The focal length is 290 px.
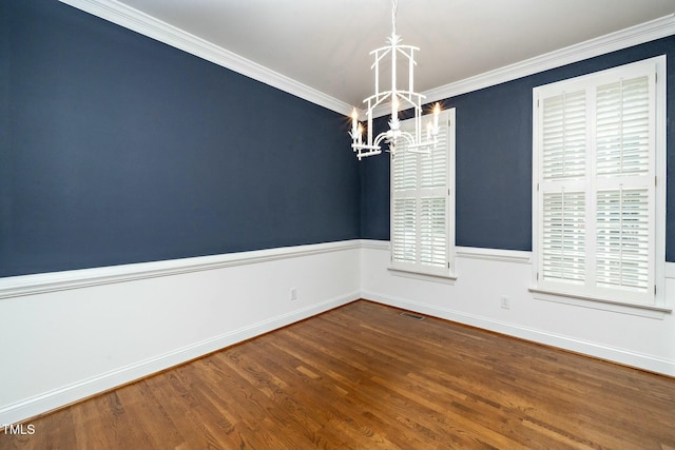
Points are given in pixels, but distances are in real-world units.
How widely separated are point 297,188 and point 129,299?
1.94m

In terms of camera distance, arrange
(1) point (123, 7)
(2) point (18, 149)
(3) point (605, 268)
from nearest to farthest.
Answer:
(2) point (18, 149)
(1) point (123, 7)
(3) point (605, 268)

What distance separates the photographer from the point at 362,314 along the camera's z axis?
3.69 m

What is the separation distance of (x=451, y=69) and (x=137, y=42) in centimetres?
284

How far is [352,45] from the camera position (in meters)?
2.58

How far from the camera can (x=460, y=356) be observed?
8.57 ft

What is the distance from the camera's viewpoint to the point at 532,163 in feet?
9.52

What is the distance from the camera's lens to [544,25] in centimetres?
233

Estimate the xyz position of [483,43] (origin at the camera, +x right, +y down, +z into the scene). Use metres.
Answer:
(1.29, -1.60, 2.57)

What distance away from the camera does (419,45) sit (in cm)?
260

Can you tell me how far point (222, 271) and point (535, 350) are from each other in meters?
3.04

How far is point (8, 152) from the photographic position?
1.76 meters

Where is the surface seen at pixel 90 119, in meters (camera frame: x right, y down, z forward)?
(-1.72, -0.73, 2.03)

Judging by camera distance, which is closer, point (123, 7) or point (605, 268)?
point (123, 7)

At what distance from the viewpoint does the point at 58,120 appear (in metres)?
1.91

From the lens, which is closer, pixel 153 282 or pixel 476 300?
pixel 153 282

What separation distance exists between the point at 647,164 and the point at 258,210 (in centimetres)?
341

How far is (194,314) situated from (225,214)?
94cm

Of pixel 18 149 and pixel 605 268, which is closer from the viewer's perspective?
pixel 18 149

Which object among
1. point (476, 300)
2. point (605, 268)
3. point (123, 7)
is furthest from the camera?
point (476, 300)

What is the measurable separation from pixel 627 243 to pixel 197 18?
12.9 ft

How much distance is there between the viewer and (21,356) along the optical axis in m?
1.80

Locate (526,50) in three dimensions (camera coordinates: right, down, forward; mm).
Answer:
(1740, -1609, 2680)
